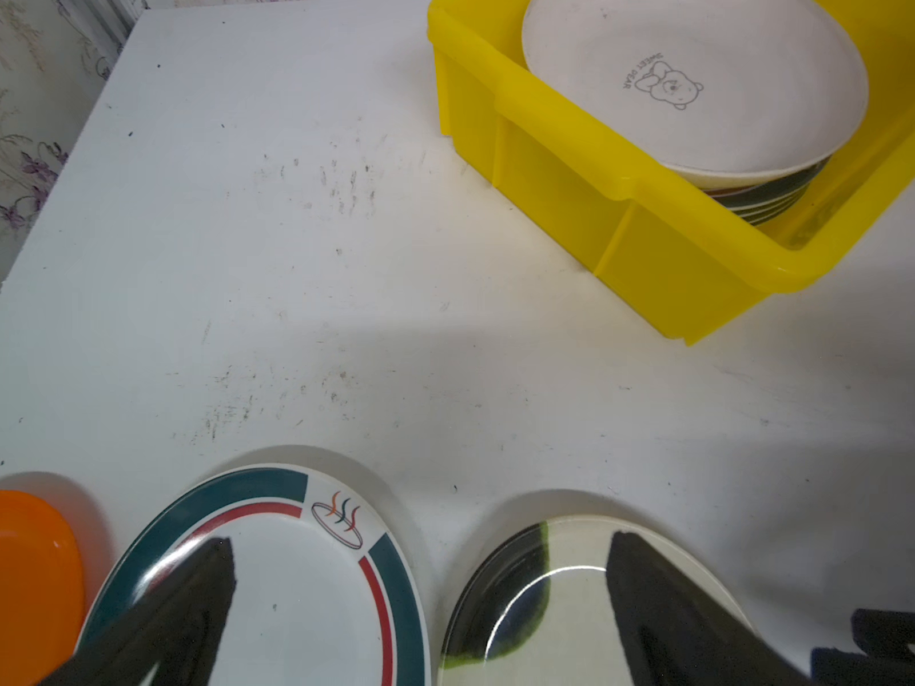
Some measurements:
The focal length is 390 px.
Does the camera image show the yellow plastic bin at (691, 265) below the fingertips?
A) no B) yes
A

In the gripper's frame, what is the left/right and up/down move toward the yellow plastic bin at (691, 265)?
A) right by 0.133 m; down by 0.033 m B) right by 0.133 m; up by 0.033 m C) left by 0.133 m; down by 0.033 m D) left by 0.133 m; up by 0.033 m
B

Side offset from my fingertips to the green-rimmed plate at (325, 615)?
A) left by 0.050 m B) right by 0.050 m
A

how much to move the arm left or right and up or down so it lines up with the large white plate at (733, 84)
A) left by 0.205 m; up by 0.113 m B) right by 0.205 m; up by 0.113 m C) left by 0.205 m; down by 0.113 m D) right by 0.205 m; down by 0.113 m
B

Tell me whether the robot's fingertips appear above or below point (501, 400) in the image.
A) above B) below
B

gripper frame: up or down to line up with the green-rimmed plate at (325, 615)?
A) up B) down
B

